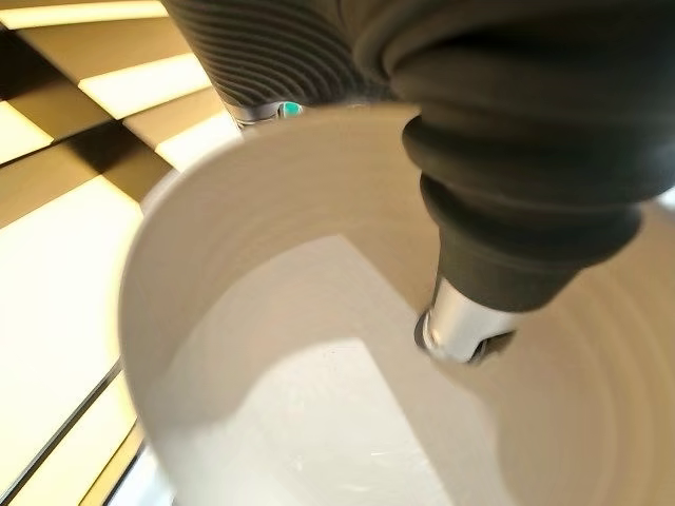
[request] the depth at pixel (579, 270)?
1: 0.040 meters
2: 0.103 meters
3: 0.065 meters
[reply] 3: 0.065 meters
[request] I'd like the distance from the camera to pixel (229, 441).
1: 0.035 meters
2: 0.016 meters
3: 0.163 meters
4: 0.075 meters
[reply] 3: 0.163 meters
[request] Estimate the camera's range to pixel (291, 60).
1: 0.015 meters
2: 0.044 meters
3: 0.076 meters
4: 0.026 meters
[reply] 3: 0.076 meters
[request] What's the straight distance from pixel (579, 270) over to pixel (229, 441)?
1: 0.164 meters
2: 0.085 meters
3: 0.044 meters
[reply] 1: 0.164 meters
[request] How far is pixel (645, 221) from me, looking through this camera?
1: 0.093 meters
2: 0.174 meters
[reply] 1: 0.093 meters
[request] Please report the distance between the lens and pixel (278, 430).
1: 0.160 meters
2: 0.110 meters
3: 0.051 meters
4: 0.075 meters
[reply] 1: 0.160 meters
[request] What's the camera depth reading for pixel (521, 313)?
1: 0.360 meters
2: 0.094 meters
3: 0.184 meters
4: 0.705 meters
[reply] 2: 0.094 meters
